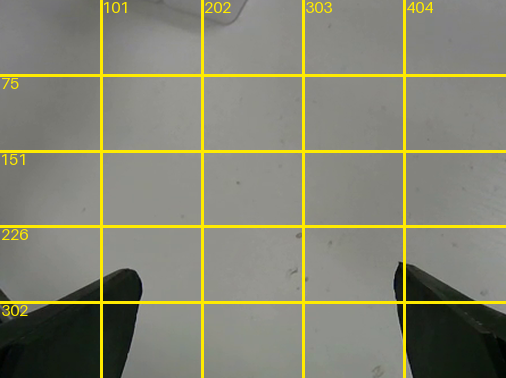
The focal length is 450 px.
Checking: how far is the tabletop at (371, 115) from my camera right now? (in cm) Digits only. 33.0
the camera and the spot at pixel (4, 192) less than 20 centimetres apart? no
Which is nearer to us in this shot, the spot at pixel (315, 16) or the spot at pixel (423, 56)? spot at pixel (423, 56)
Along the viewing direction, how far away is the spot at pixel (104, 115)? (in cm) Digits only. 45.6
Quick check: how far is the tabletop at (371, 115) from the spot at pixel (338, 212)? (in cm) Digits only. 7.7
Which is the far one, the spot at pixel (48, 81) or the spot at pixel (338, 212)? spot at pixel (48, 81)
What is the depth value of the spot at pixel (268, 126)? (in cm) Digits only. 36.7
